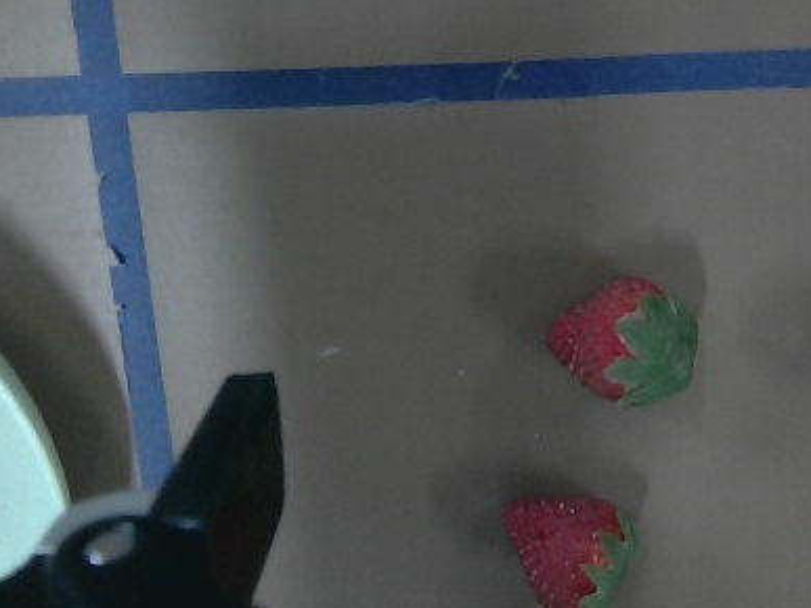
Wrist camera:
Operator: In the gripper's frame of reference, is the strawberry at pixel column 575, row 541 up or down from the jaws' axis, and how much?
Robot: down: 0.080 m
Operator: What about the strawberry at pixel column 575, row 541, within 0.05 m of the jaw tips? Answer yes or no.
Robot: no
